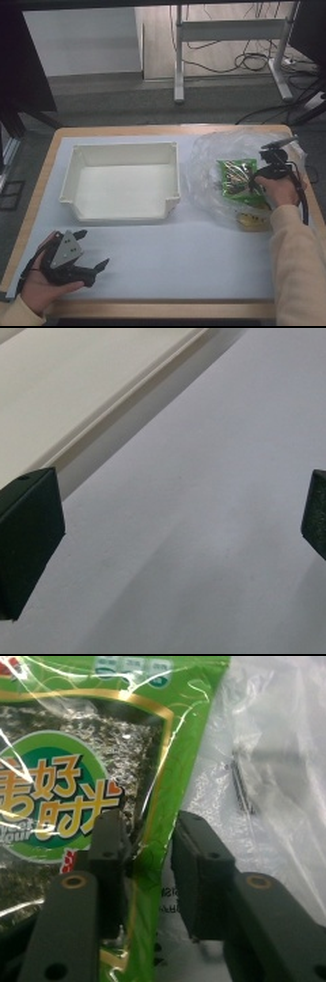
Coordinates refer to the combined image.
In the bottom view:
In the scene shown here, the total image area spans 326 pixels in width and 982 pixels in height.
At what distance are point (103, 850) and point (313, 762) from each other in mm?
83

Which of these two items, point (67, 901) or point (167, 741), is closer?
point (67, 901)

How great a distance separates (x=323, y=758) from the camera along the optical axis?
0.364ft

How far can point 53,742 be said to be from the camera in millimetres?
109

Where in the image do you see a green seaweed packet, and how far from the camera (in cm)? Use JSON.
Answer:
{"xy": [38, 792], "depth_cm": 10.8}

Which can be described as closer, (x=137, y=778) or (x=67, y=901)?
(x=67, y=901)

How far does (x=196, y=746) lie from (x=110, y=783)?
0.033 m

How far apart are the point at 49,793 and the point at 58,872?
0.099 feet

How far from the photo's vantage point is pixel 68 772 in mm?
109

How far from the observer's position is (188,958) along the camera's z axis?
11.3 cm

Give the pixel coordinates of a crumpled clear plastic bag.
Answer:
(323, 758)

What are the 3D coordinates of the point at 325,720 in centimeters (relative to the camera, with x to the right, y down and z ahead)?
(5.5, -3.4, 11.0)

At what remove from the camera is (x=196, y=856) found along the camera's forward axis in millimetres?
75

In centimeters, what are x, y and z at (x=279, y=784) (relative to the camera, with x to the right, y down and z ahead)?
(4.3, -1.3, 11.7)

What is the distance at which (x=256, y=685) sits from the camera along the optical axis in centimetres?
11.9

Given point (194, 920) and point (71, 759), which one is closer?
point (194, 920)

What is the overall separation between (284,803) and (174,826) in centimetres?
4.5

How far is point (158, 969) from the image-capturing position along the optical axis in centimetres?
11.3

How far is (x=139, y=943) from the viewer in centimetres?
10.1
